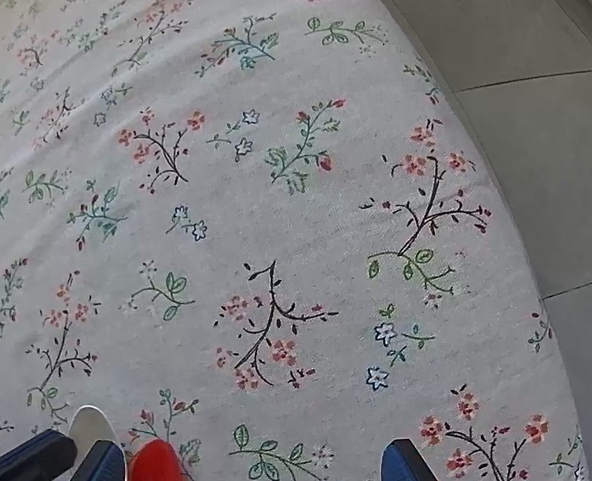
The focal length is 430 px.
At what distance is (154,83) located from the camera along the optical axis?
9.46 inches

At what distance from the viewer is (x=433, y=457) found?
15.0cm

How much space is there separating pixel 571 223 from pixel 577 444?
41.5cm

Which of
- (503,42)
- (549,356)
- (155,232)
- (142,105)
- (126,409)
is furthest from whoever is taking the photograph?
(503,42)

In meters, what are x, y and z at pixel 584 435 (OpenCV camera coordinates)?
(0.358, 0.207, 0.388)

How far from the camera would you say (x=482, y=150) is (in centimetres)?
51.9

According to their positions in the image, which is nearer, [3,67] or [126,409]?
[126,409]

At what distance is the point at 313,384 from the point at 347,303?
1.44 inches

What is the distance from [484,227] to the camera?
172 mm

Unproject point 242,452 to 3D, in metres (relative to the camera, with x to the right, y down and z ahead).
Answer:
(-0.023, 0.091, 0.167)

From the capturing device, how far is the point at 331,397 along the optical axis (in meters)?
0.167

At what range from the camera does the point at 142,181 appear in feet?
0.724

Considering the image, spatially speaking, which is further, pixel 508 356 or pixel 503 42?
pixel 503 42

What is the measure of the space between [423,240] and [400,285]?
0.85 inches

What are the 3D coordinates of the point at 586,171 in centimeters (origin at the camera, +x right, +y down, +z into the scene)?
(39.3, -11.7, 47.9)

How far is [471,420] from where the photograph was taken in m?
0.151

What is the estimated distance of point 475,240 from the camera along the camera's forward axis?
0.171 metres

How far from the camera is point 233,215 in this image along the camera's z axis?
201 mm

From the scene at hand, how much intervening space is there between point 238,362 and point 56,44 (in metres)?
0.311

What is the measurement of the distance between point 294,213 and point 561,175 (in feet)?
1.527

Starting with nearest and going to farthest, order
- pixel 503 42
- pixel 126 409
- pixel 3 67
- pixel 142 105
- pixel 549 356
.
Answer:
pixel 549 356 < pixel 126 409 < pixel 142 105 < pixel 3 67 < pixel 503 42

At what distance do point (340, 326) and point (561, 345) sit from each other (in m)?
0.399

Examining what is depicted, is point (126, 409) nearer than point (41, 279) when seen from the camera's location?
Yes
